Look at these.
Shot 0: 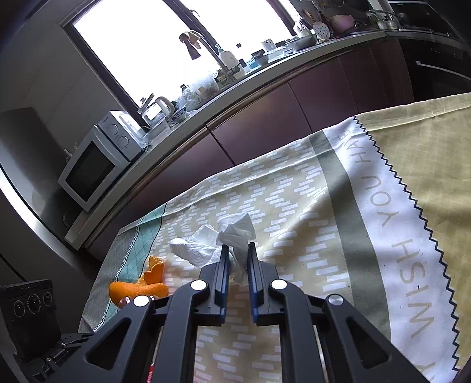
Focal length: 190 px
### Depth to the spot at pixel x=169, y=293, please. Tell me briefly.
Around 176 mm.

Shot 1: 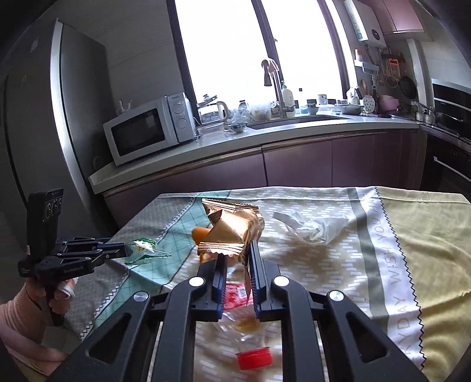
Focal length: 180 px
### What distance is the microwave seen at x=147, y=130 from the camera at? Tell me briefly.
Maybe 734 mm.

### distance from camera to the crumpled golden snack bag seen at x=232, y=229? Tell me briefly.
It's 101 mm away.

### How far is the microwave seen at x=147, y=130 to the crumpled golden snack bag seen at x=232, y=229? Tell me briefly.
About 841 mm apart.

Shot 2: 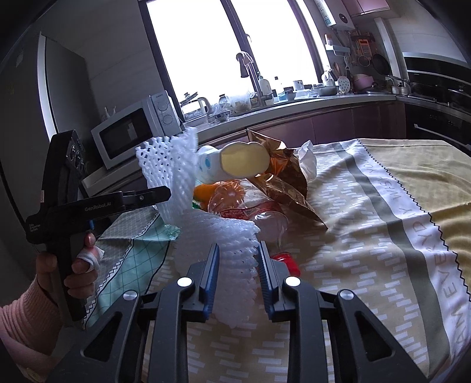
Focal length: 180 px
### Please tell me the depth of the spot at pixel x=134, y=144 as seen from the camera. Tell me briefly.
Close to 760 mm.

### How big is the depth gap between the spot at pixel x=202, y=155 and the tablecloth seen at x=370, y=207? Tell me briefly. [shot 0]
Around 481 mm, I think.

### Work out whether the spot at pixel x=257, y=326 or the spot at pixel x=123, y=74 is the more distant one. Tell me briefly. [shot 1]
Looks like the spot at pixel x=123, y=74.

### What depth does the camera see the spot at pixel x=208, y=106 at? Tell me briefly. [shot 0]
Roughly 538 mm from the viewpoint.

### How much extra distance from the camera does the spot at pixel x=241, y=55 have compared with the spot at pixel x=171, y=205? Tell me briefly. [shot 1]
By about 565 mm.

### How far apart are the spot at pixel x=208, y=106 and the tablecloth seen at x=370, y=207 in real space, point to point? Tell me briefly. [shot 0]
Best guess: 540 mm.

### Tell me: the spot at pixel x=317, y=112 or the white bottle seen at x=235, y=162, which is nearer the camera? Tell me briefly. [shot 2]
The white bottle seen at x=235, y=162, by the look of it.

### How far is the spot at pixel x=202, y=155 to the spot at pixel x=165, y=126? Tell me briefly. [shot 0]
The distance is about 359 mm.

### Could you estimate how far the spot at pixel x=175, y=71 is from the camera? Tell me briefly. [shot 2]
It's about 1032 mm away.

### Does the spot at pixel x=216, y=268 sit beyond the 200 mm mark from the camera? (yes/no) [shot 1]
no

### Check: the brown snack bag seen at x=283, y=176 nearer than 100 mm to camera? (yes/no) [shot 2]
no

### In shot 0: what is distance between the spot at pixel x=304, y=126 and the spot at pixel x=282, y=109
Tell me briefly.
Close to 121 mm.

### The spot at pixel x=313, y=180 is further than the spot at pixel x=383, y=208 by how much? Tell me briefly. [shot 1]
Approximately 521 mm.

